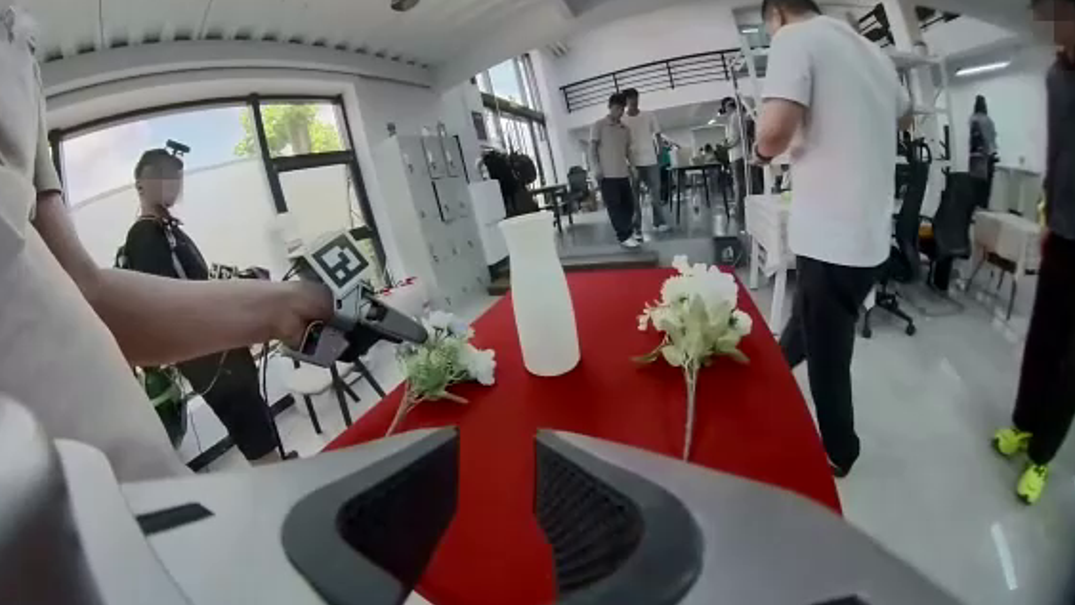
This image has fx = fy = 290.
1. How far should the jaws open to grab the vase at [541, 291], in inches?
Around 3.2 inches, I'd say.
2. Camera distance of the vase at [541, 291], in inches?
15.5 inches, roughly.
